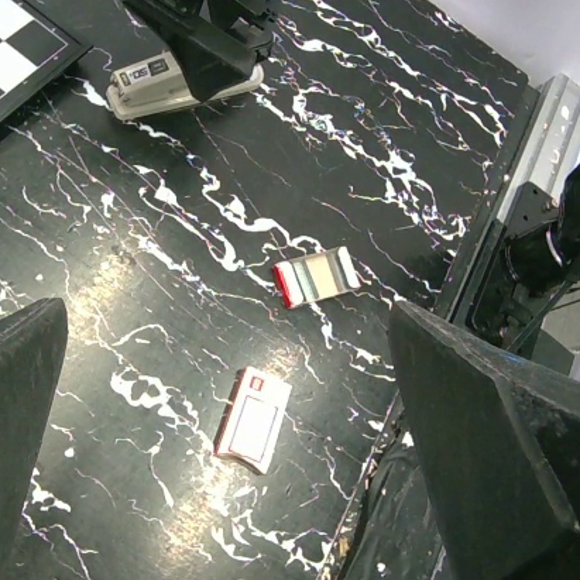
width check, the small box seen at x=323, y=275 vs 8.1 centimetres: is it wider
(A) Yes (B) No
(B) No
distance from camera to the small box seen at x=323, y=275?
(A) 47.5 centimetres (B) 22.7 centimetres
(A) 47.5 centimetres
